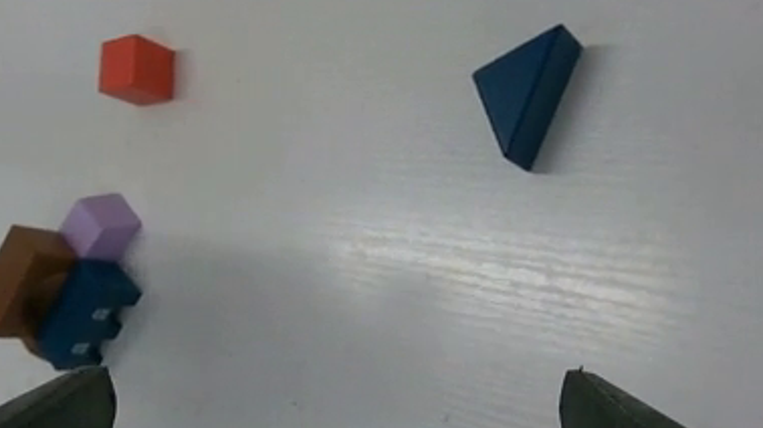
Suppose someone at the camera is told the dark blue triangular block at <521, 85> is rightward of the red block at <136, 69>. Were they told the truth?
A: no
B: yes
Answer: B: yes
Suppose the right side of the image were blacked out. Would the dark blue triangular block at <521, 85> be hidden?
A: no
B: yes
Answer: B: yes
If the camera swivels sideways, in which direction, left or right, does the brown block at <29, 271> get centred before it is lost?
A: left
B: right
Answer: A: left
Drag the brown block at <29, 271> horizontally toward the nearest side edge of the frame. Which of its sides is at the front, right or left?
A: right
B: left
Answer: B: left
